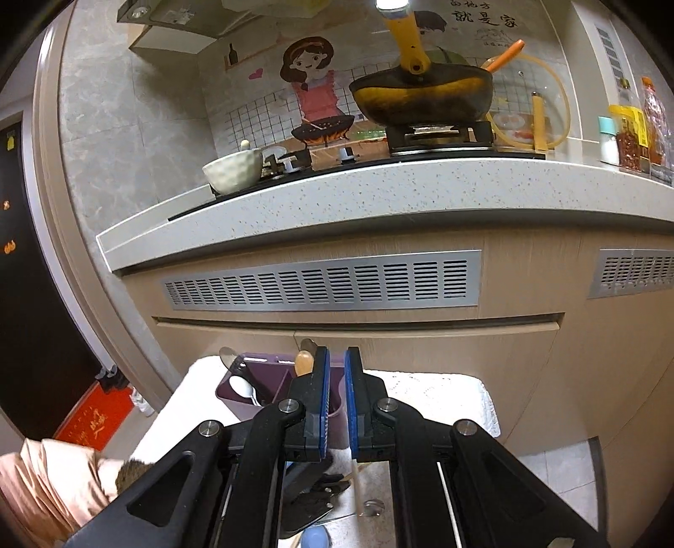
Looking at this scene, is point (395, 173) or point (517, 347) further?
point (517, 347)

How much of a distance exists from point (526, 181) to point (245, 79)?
3.176ft

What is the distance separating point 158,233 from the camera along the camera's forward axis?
0.36 m

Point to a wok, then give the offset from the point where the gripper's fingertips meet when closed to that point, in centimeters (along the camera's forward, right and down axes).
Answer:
(421, 95), offset (19.0, 13.8, -34.5)

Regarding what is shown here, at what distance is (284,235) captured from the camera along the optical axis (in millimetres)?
336

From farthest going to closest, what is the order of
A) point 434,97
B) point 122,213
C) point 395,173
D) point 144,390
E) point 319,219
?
1. point 144,390
2. point 122,213
3. point 434,97
4. point 319,219
5. point 395,173

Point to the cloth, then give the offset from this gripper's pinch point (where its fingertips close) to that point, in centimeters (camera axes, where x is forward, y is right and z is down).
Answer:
[438, 392], offset (22.3, 15.7, 12.7)

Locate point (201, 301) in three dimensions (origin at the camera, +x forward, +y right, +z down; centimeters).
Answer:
(45.5, -26.0, 3.0)

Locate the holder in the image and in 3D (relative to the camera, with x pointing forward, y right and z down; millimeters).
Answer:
(270, 384), at (376, -102, 153)

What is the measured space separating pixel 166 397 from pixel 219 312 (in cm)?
45.4

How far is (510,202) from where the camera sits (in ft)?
0.69

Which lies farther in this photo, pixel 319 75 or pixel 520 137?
pixel 319 75

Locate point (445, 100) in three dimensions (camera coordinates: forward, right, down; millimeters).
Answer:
(317, 180, -304)

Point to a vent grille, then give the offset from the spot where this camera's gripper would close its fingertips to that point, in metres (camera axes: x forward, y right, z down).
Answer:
(324, 285), offset (0.227, -0.016, -0.038)

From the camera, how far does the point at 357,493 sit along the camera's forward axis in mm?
250

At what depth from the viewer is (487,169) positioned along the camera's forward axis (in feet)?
0.66

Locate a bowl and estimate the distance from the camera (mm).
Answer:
(232,171), 383 mm

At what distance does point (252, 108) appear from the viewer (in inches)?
29.40

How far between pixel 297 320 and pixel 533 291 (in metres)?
0.35

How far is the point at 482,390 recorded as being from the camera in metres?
0.34

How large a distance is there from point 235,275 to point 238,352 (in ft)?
0.65

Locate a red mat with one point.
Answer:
[95,417]

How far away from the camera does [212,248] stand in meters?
0.38
